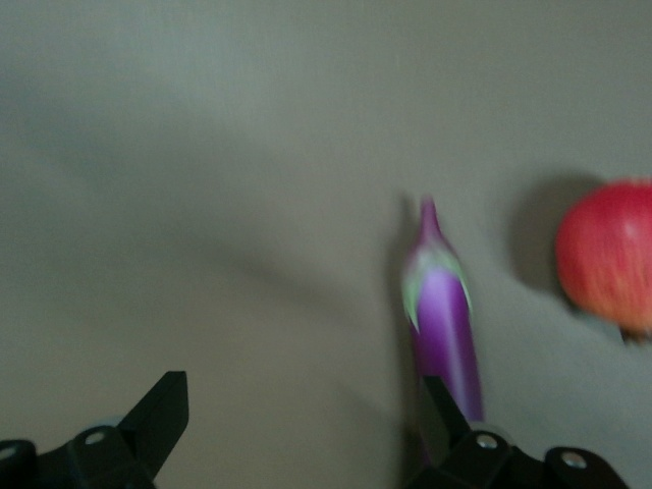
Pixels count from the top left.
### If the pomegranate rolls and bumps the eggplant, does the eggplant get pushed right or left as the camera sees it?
left

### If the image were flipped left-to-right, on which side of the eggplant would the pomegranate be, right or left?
left

